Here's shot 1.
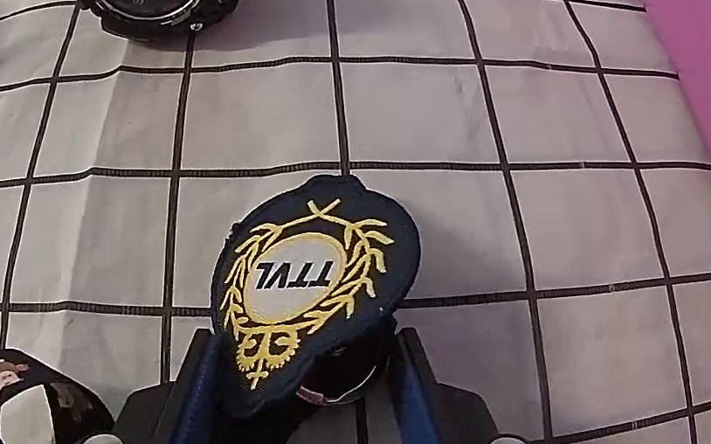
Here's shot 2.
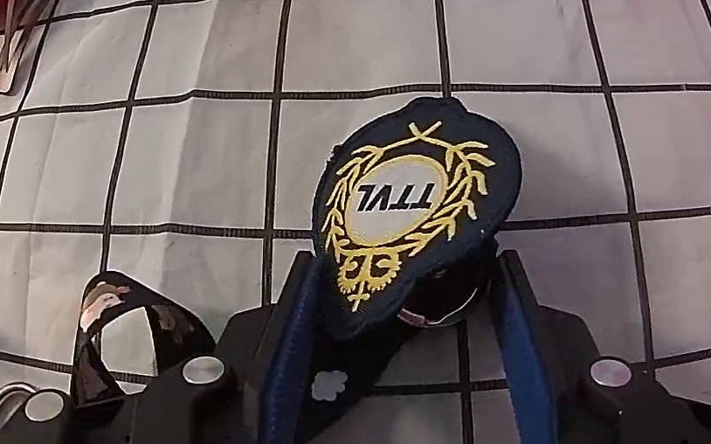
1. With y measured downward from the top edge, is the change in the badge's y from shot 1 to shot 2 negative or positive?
negative
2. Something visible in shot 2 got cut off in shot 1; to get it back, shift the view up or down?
down
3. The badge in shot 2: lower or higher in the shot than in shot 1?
higher
